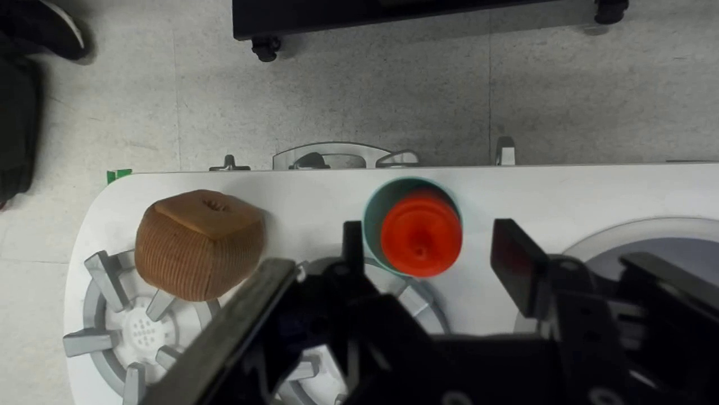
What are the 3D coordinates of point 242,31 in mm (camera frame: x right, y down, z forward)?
(-187, -275, 662)

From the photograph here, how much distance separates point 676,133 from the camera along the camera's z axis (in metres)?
0.577

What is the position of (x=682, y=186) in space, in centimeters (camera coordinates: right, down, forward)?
(17.1, -0.9, 21.9)

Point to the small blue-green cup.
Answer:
(387, 197)

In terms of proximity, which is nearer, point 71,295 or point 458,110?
point 71,295

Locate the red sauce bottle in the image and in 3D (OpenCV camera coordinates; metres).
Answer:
(421,236), at (0.029, 0.015, 0.193)

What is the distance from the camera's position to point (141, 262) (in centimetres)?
24.5

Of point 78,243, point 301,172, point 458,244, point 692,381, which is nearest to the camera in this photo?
point 692,381

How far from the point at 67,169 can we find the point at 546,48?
1031mm

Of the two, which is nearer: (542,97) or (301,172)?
(301,172)

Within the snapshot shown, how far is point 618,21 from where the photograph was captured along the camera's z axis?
1.855 feet

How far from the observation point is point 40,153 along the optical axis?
3.224 feet

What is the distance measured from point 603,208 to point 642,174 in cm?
2.6

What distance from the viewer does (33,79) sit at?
36.39 inches

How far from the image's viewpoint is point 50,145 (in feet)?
3.188

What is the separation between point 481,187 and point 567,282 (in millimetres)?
138

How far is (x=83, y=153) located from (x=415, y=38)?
78.6 centimetres

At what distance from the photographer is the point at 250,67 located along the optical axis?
795 millimetres

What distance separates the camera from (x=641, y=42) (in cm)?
58.0
